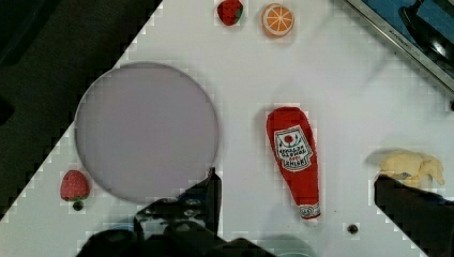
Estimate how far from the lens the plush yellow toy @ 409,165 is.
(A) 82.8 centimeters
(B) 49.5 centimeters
B

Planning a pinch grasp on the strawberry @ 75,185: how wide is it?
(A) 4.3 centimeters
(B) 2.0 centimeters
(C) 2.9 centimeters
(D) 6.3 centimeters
A

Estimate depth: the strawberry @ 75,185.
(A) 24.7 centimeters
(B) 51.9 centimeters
B

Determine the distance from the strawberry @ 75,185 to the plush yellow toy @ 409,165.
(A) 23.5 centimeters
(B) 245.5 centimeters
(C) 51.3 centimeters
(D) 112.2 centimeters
C

